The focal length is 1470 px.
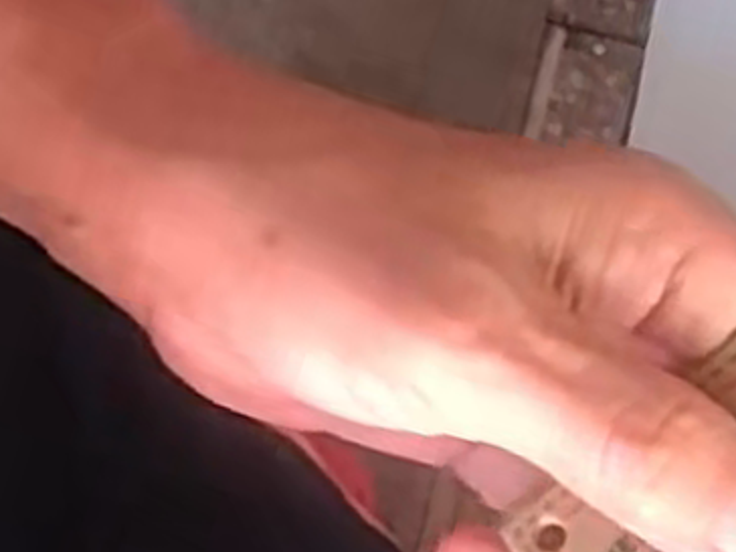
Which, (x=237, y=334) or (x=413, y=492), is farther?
(x=413, y=492)

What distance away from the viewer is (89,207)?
0.828 ft

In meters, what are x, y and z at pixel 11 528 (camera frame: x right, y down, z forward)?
(-0.093, 0.066, 0.391)

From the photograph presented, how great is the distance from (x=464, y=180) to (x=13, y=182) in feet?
0.305

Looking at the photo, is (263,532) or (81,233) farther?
(263,532)

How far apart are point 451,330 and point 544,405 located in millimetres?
17

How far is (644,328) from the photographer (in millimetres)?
225

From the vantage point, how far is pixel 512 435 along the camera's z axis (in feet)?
0.696

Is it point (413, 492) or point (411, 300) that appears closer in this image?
point (411, 300)

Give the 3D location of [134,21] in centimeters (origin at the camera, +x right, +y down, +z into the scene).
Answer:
(-4.0, -4.3, 25.8)

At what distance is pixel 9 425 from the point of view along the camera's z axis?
1.276 feet

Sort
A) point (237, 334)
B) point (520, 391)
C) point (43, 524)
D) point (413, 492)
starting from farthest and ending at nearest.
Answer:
point (413, 492)
point (43, 524)
point (237, 334)
point (520, 391)

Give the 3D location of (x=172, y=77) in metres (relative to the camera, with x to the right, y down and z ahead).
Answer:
(-0.032, -0.032, 0.247)

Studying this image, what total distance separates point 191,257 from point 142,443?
190 millimetres

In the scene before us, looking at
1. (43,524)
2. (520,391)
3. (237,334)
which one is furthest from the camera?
(43,524)

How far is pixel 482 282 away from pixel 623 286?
26mm

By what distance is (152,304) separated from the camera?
24.5cm

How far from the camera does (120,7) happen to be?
261 millimetres

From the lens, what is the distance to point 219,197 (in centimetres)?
22.5

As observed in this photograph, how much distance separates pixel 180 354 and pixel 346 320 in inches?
2.00

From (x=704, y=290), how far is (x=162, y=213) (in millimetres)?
85

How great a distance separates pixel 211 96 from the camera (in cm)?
24.3

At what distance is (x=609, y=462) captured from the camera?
0.207 meters
